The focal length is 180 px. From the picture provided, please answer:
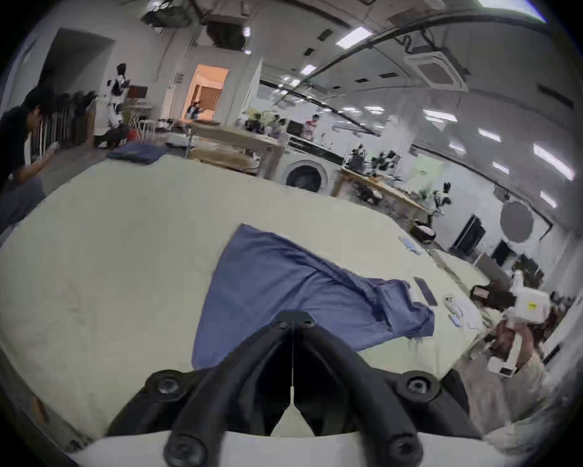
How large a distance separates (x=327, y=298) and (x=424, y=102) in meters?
8.64

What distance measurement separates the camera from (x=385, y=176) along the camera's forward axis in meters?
4.18

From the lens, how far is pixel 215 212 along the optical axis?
1.800ft

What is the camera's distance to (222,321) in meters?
0.28

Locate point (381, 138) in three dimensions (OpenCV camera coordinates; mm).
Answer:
(3595, -3763, 5966)

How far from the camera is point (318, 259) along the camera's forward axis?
20.70 inches

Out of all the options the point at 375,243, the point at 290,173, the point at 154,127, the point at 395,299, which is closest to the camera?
the point at 395,299

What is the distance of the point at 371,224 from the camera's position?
105.8cm

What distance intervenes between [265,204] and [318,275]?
1.301 feet

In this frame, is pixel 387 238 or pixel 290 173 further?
pixel 290 173

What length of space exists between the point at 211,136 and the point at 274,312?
5.179 ft

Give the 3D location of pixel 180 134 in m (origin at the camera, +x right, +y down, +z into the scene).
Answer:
(-2.140, -1.912, 2.726)

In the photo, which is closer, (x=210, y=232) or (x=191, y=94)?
(x=210, y=232)

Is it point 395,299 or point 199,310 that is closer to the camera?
point 199,310

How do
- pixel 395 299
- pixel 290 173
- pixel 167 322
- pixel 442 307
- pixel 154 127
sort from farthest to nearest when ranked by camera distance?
pixel 154 127 > pixel 290 173 > pixel 442 307 > pixel 395 299 > pixel 167 322

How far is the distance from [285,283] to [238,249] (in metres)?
0.15

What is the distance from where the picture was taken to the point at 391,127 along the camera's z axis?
18.012 ft

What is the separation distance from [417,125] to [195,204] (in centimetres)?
826.8

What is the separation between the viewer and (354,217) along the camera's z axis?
104.1cm

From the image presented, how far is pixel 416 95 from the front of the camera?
4532 millimetres

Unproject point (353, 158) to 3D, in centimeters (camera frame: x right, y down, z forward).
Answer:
(82.9, -100.1, 221.5)

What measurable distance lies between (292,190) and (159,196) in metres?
0.74

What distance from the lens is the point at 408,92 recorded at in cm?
451.3
